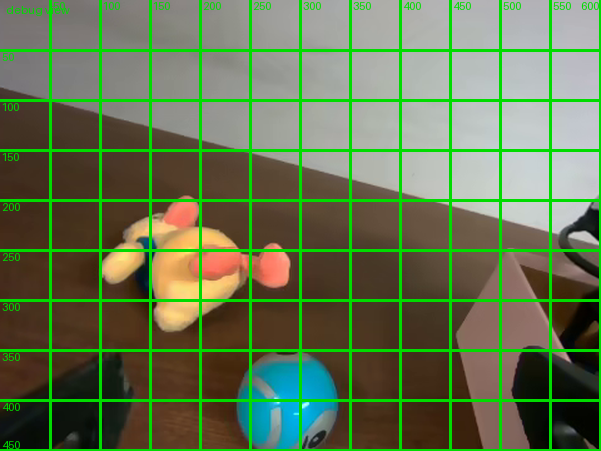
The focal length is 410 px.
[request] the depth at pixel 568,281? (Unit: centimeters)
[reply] Relative to the camera, pixel 568,281 sits at a depth of 32.0 centimeters.
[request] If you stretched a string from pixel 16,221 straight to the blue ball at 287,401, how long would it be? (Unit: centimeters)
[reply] Taking depth into account, pixel 16,221 and the blue ball at 287,401 are 30.3 centimeters apart.
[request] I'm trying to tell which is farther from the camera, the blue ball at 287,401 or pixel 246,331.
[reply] Of the blue ball at 287,401 and pixel 246,331, the more distant from the viewpoint is pixel 246,331.
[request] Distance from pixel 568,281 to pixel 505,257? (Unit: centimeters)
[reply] Taking depth into account, pixel 505,257 and pixel 568,281 are 6.1 centimeters apart.
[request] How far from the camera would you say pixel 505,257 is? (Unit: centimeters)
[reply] The camera sees pixel 505,257 at a depth of 31.5 centimeters.
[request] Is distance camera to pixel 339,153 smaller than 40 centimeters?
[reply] No
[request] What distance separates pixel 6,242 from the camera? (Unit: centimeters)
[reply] The camera sees pixel 6,242 at a depth of 34.6 centimeters.
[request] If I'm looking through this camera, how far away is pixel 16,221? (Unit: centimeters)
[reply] From the viewpoint of this photo, pixel 16,221 is 37.0 centimeters away.
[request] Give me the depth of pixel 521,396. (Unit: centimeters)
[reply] Pixel 521,396 has a depth from the camera of 9.0 centimeters.
